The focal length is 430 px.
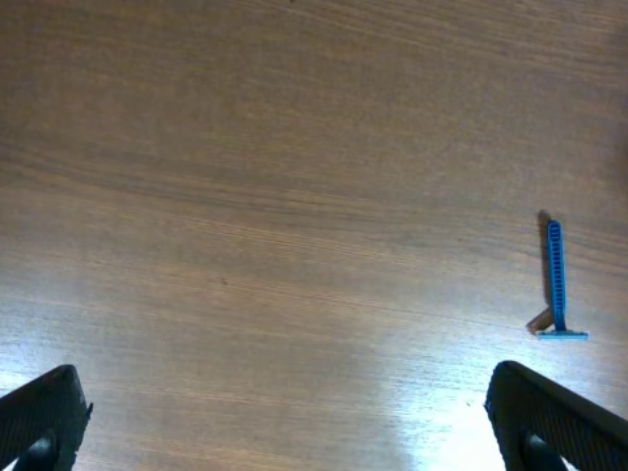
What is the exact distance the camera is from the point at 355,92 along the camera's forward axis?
1.189ft

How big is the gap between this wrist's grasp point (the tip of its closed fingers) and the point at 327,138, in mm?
296

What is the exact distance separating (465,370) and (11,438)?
411 millimetres

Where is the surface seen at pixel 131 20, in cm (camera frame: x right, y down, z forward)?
(-14.8, -17.4, 33.4)

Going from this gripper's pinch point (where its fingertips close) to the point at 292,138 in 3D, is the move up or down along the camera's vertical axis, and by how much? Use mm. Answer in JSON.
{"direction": "up", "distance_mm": 117}

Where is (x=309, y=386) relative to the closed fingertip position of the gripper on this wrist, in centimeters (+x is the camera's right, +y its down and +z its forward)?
(0.1, 10.9, 30.5)

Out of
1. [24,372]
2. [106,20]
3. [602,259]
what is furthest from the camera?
[602,259]

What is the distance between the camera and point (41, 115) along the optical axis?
0.336 meters

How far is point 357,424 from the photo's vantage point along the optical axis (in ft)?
1.352

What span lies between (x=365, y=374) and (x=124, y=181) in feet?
0.917

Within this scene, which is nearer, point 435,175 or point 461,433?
point 435,175

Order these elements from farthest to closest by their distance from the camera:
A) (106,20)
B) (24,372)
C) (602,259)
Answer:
1. (602,259)
2. (24,372)
3. (106,20)

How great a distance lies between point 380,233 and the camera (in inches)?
15.13

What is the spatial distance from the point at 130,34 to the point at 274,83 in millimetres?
122

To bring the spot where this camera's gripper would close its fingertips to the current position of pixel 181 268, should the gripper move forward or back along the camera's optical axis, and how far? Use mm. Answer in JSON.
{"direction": "forward", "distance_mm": 274}

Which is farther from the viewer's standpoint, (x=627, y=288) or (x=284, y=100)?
(x=627, y=288)

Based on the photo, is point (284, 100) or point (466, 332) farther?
point (466, 332)

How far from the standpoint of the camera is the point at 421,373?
0.411m

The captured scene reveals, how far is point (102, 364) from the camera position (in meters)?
0.374

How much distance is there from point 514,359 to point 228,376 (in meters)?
0.276

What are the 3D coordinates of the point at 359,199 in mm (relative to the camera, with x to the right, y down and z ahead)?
(39, -32, 377)

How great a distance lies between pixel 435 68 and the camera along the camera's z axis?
367 millimetres

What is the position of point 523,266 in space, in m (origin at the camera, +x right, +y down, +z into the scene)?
(0.195, 0.029, 0.405)

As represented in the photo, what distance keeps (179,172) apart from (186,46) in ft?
0.336

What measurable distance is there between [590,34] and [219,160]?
1.114ft

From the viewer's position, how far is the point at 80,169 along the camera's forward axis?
0.346 meters

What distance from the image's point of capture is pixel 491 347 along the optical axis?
41.5 cm
